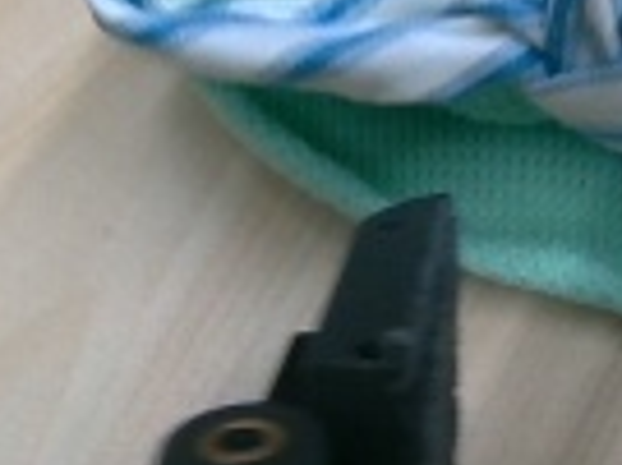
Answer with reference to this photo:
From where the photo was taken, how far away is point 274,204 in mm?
164

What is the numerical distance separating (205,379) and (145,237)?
0.084 feet

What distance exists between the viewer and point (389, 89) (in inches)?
4.91

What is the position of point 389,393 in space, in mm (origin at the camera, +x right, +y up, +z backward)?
(6, -12, -73)

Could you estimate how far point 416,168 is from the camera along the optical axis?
0.16 m

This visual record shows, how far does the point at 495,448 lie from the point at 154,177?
0.230ft

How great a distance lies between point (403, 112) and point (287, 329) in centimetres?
3.8

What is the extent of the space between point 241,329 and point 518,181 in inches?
1.87

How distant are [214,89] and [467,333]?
5.7 cm

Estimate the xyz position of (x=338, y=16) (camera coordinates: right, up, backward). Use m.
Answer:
(0.004, 0.028, -0.130)

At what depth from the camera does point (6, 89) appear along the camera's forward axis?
7.10 inches

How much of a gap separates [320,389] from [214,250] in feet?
0.30

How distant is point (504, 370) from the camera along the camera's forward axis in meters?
0.15

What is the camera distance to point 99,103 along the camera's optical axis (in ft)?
0.58

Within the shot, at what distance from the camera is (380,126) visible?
0.16 m

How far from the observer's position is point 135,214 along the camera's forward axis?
0.549 ft

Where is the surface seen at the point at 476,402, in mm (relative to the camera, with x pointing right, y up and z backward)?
(25, -25, -146)

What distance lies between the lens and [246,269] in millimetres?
161
